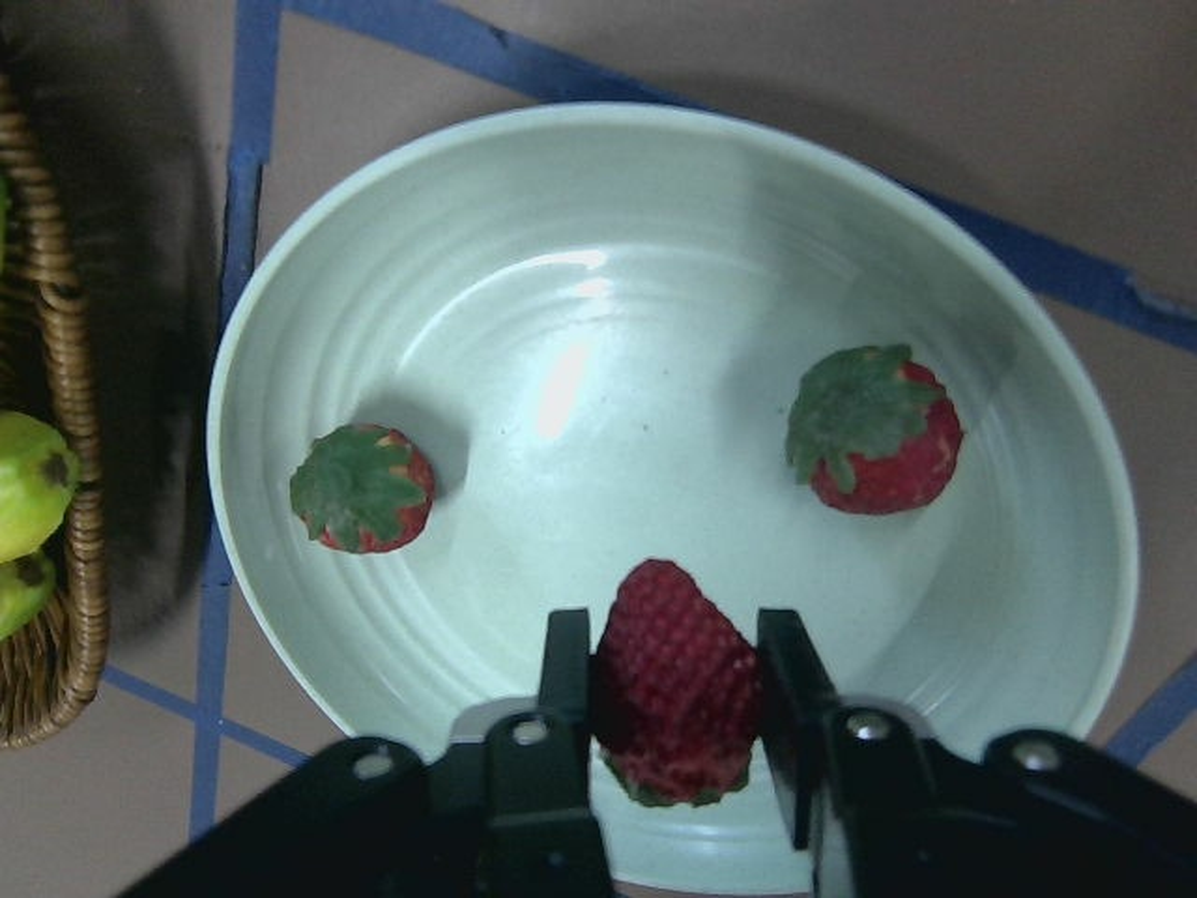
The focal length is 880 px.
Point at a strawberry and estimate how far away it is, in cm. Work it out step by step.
Pixel: (676, 668)
Edge pixels: (677, 565), (677, 801)
Apparent size = 801 - 565 = 236 px
Real size ~ 3.8 cm
Distance from the camera = focal length * real size / apparent size = 880 * 3.8 / 236 = 14.2 cm
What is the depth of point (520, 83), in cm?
16.6
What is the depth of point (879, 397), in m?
0.155
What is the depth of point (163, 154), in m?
0.192
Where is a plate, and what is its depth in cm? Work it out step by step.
Pixel: (588, 298)
Edge pixels: (208, 434), (1109, 427)
Apparent size = sqrt((1109 - 208)**2 + (434 - 427)**2) = 901 px
Real size ~ 17.8 cm
Distance from the camera = focal length * real size / apparent size = 880 * 17.8 / 901 = 17.4 cm
